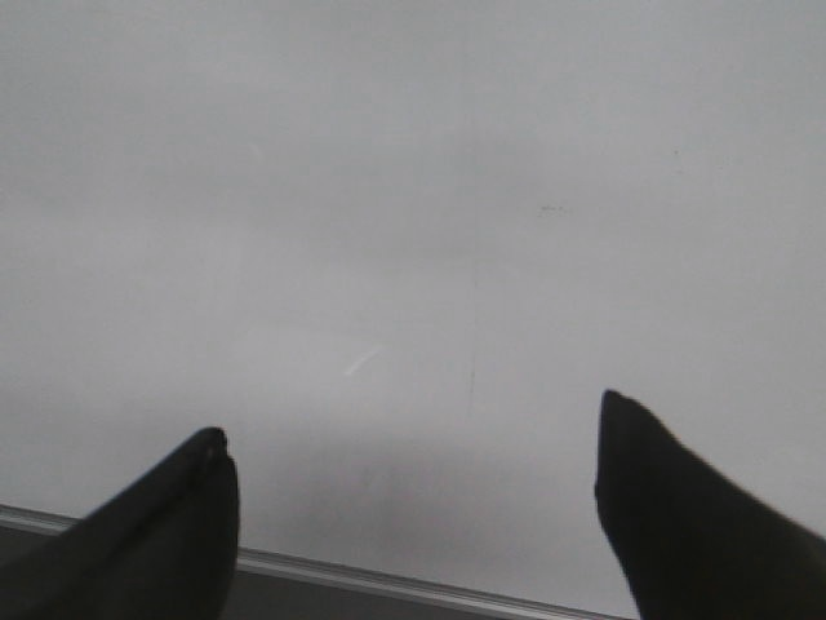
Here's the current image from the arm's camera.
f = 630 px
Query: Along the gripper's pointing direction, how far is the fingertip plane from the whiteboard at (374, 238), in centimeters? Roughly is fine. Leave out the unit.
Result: 19
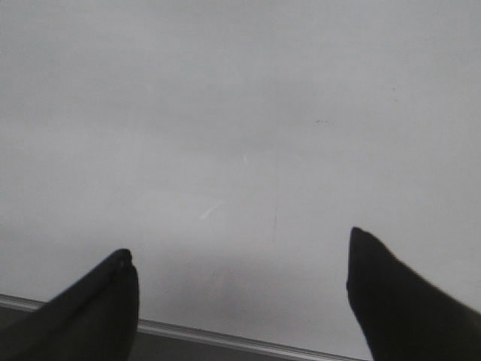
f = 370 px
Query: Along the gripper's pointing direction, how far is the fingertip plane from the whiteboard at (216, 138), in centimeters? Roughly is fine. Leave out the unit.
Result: 19
